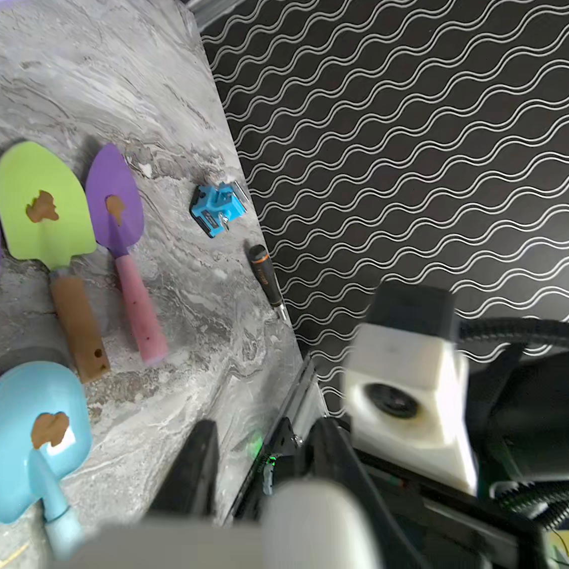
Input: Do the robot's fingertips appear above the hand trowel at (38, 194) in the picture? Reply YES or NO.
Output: NO
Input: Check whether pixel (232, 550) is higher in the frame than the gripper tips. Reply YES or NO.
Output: NO
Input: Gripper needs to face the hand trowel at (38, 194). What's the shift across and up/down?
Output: left 7.7 in and up 0.0 in
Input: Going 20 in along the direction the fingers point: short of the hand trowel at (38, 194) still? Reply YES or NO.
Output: NO
